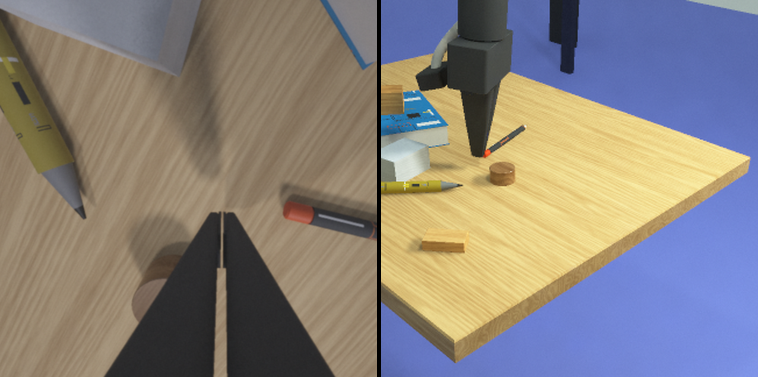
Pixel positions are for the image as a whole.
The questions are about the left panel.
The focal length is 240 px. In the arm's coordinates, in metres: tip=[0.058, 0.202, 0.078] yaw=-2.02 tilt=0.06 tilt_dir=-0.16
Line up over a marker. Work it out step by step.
Marker: pixel (15, 93)
Going straight down, the gripper lands at: (222, 210)
Gap right in the image ≈ -0.089 m
Gap up in the image ≈ 0.057 m
Image right, in the arm's axes = (cos(yaw), sin(yaw)) = (cos(-2.02), sin(-2.02)) = (-0.434, -0.901)
Image up, in the arm's axes = (-sin(yaw), cos(yaw)) = (0.901, -0.434)
Move = gap right × image right + gap up × image up = -0.089 × (-0.434, -0.901) + 0.057 × (0.901, -0.434) = (0.090, 0.055) m
New position = tip + move = (0.058, 0.202) + (0.090, 0.055) = (0.148, 0.257) m
Distance to move = √(0.090² + 0.055²) = 0.105 m
Lined up before moving (within 0.02 m)? 0.105 ≥ 0.02, so no
